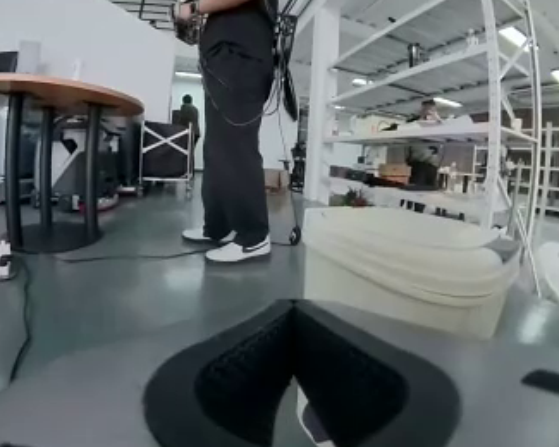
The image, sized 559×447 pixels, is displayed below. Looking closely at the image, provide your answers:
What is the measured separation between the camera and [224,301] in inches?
35.21

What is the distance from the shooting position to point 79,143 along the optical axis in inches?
61.41

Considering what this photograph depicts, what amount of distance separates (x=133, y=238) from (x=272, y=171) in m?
2.157

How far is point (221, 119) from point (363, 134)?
146.2cm

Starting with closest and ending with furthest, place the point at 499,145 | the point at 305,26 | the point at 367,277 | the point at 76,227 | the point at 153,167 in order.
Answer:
1. the point at 367,277
2. the point at 499,145
3. the point at 76,227
4. the point at 153,167
5. the point at 305,26

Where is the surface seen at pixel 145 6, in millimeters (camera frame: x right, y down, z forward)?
(-2854, -4312, 3808)

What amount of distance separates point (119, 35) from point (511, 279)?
162.09 inches

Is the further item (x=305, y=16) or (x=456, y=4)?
(x=305, y=16)

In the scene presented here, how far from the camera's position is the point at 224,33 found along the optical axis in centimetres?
87.4

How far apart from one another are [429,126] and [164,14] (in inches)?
221.38

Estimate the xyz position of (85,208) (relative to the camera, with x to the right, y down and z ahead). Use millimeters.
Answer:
(-1057, -41, 1241)

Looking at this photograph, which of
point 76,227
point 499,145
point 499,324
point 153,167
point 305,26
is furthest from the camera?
point 305,26

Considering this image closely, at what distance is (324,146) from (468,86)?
1.571 metres

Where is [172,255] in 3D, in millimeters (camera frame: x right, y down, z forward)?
(-513, 164, 1228)

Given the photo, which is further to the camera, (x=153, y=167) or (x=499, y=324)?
(x=153, y=167)

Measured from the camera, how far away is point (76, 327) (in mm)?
622

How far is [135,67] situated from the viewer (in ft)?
8.883

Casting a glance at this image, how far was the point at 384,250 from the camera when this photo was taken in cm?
26.6

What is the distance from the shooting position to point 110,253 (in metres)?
1.135

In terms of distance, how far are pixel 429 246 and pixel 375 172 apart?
224.8 centimetres

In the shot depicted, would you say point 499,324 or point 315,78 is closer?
point 499,324

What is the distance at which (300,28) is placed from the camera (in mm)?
3004

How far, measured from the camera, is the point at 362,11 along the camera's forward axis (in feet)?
8.625
